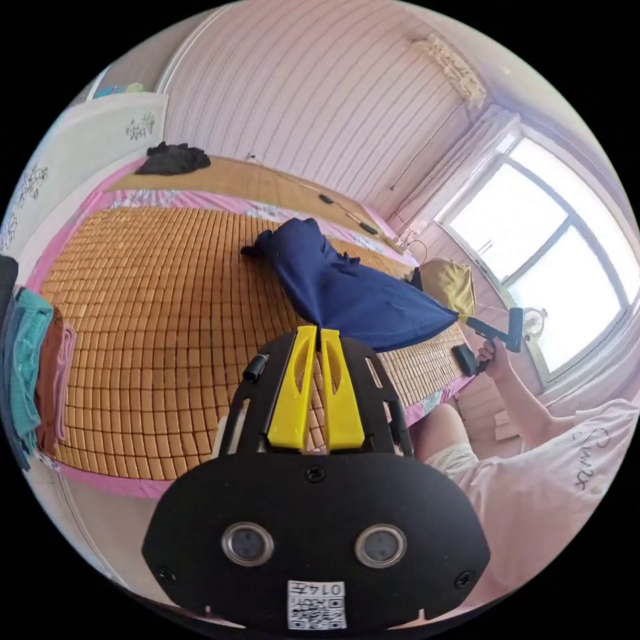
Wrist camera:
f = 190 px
**Question:** What's the distance from my viewpoint to the spot at (381, 417)?
**Answer:** Around 67 millimetres

**Question:** Would the spot at (382, 458) be more than 82 millimetres from the camera in this shot?
**Answer:** No

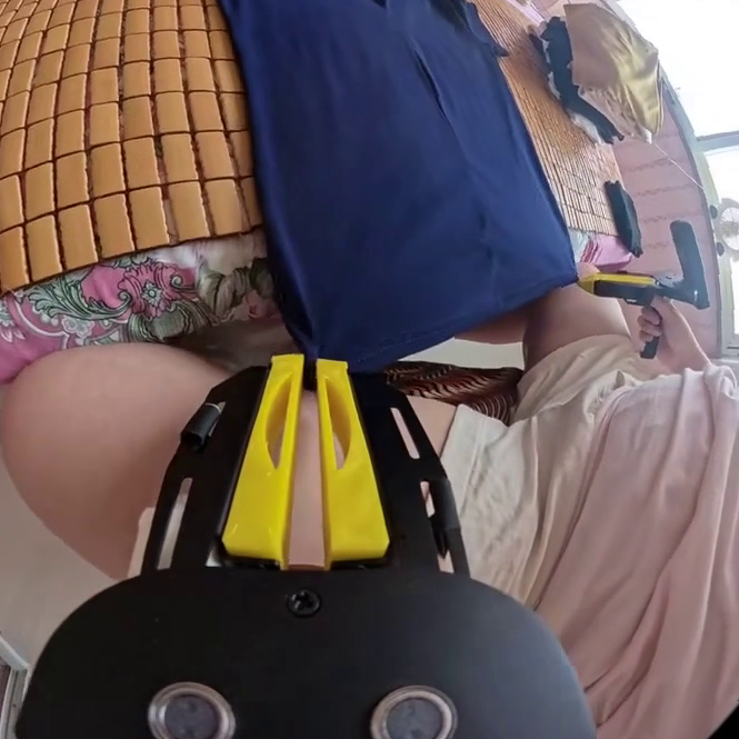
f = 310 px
**Question:** What's the distance from my viewpoint to the spot at (395, 506)?
**Answer:** Around 72 millimetres

**Question:** Would the spot at (122, 229) be more than 70 millimetres from the camera in this shot?
**Answer:** Yes

